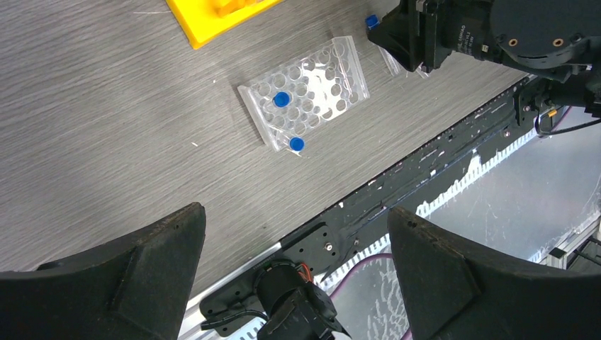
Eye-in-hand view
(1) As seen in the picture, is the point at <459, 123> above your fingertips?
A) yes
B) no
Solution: A
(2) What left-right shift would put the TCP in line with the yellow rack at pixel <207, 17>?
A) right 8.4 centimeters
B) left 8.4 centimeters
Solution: B
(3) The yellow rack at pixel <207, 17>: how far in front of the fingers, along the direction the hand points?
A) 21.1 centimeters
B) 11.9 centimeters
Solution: A
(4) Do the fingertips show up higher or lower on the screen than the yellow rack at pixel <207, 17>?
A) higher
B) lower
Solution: B
